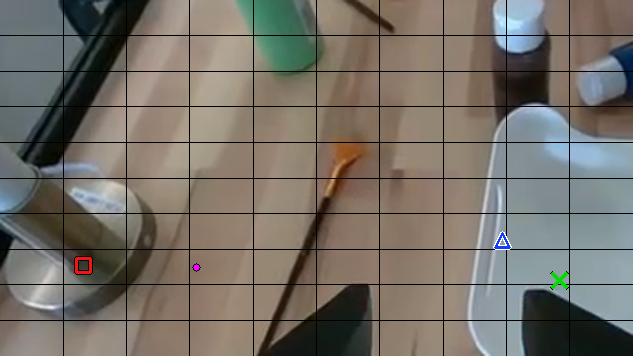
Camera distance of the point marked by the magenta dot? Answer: Roughly 39.2cm from the viewpoint.
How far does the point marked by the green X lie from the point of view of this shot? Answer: Its depth is about 30.7cm.
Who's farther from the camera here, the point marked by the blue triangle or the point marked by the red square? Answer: It would be the point marked by the red square.
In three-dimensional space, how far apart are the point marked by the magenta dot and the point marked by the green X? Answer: About 22.6cm apart.
